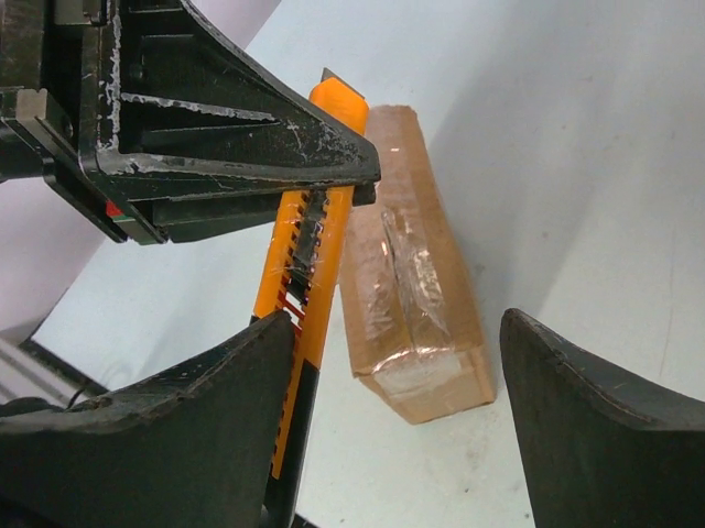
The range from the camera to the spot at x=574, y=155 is 47.1 cm.
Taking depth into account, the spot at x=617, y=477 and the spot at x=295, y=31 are 80.3 cm apart.
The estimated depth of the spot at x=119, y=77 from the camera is 14.4 cm.
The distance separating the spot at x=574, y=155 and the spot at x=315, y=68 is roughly 39.4 cm.
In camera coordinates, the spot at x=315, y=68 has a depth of 68.9 cm.
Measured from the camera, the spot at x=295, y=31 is 75.3 cm away.
